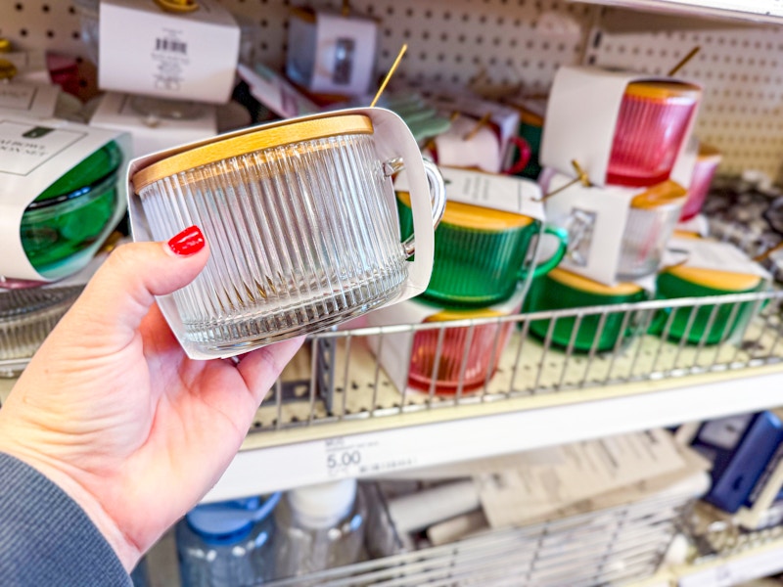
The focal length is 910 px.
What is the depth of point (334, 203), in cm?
44.9
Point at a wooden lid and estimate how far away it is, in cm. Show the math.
Location: (253, 144)
Opposite edges: (133, 175), (368, 116)
Apparent size = √((368 − 133)² + (175 − 116)²) = 242 px
Actual size ≈ 11.3 cm
Distance = focal length × actual size / apparent size = 910 × 11.3 / 242 = 42.5 cm
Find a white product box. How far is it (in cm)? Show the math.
Location: (594, 123)
Opposite edges: (547, 104), (694, 160)
Apparent size = √((694 − 547)² + (160 − 104)²) = 157 px
Actual size ≈ 11.6 cm
Distance = focal length × actual size / apparent size = 910 × 11.6 / 157 = 67.2 cm
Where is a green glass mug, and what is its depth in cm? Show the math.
Location: (480, 252)
Opposite edges: (403, 237), (564, 254)
Apparent size = √((564 − 403)² + (254 − 237)²) = 162 px
Actual size ≈ 10.8 cm
Distance = focal length × actual size / apparent size = 910 × 10.8 / 162 = 60.7 cm
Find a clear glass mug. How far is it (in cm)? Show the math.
Location: (290, 226)
Opposite edges: (163, 299), (439, 179)
Apparent size = √((439 − 163)² + (299 − 179)²) = 301 px
Actual size ≈ 14.9 cm
Distance = focal length × actual size / apparent size = 910 × 14.9 / 301 = 45.0 cm
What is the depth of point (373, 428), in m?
0.616
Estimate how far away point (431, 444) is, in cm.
62.8
